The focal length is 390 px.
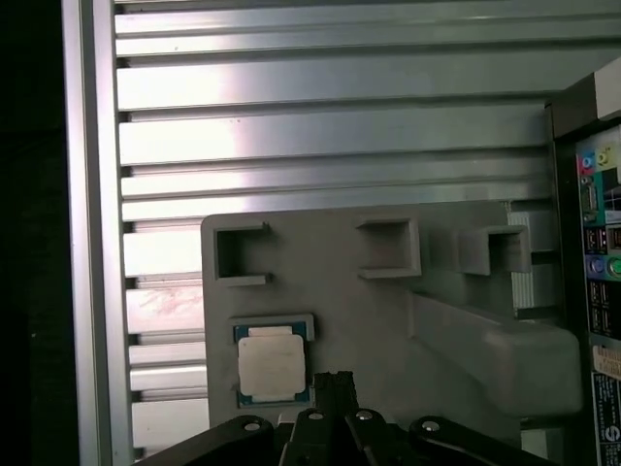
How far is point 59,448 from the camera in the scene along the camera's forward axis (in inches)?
42.53

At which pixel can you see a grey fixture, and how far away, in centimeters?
[369,320], 26.8 centimeters

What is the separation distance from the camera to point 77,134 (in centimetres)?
27.2

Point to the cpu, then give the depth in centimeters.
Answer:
[272,367], 25.0 centimeters

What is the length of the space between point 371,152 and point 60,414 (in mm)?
1237

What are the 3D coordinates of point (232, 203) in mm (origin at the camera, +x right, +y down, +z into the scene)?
(-55, -25, 275)

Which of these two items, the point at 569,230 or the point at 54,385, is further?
the point at 54,385

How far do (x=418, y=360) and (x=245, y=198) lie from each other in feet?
0.548

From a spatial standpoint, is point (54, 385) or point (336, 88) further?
point (54, 385)

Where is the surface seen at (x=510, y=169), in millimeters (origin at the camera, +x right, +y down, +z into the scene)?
(148, -51, 281)

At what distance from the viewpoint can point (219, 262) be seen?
0.232 metres

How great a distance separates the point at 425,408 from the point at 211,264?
18.0 centimetres

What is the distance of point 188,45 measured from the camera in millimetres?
278

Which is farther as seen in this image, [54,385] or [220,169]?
[54,385]

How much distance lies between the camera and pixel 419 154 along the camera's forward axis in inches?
11.03

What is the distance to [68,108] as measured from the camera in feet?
0.898

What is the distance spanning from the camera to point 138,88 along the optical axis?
0.275 m

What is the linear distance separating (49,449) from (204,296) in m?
1.190

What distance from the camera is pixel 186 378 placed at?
0.270 m
